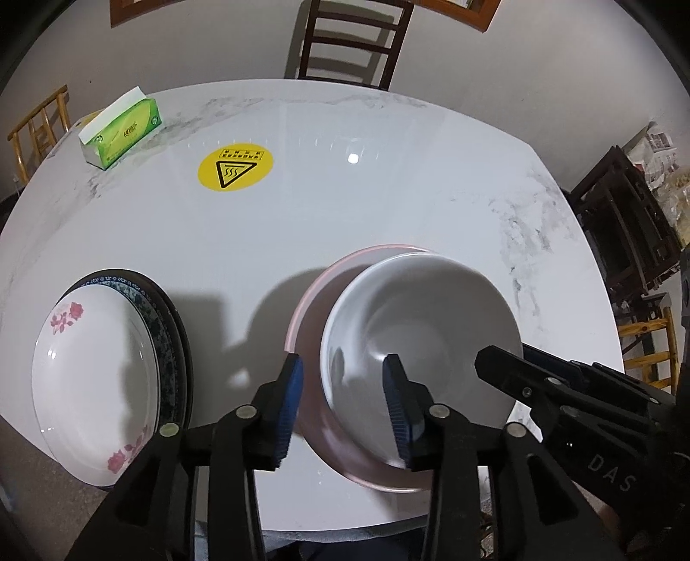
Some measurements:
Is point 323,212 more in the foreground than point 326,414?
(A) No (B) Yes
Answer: (A) No
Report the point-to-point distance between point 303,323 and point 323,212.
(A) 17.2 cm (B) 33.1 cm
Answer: (A) 17.2 cm
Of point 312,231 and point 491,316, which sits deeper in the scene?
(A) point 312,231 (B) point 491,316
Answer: (A) point 312,231
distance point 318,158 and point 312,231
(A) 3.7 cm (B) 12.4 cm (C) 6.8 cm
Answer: (B) 12.4 cm
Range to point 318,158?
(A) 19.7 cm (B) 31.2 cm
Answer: (B) 31.2 cm
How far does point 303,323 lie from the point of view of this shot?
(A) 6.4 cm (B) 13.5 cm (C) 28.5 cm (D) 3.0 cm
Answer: (B) 13.5 cm
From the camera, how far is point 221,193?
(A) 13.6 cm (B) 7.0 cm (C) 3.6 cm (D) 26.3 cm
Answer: (D) 26.3 cm
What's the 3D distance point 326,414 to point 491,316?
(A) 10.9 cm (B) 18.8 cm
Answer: (A) 10.9 cm
